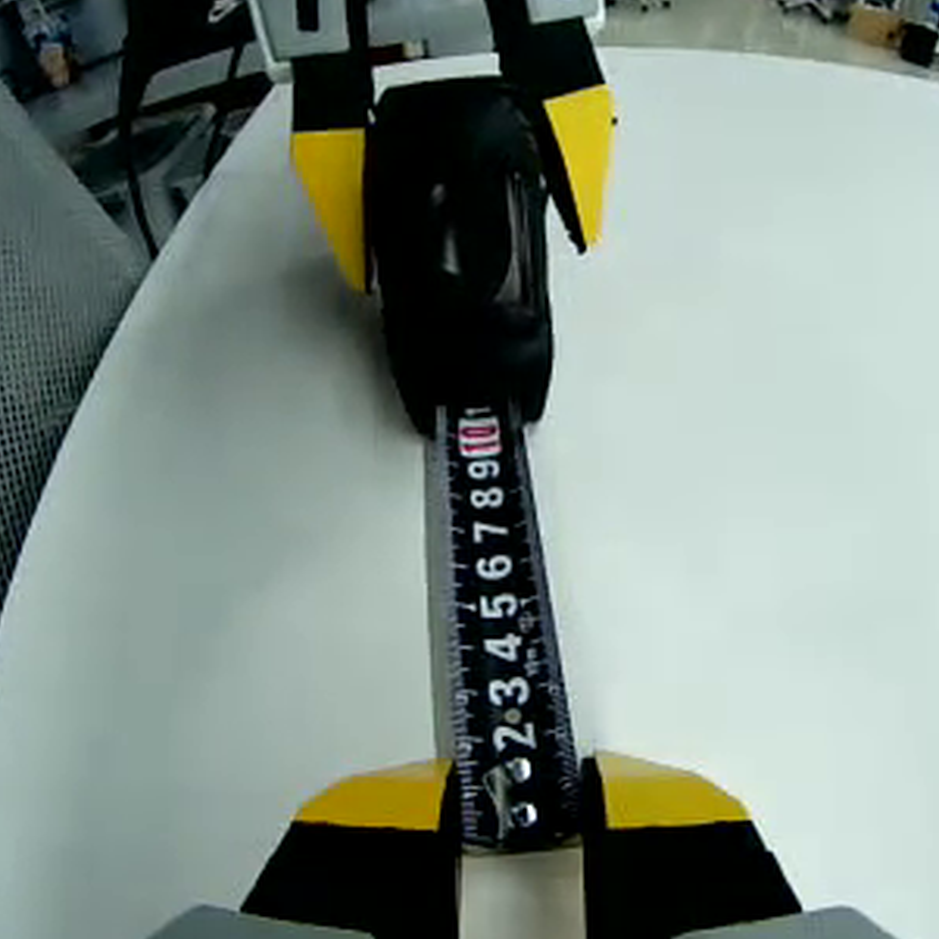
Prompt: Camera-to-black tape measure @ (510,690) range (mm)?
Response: 124 mm.

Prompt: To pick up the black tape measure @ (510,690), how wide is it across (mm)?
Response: 22 mm.

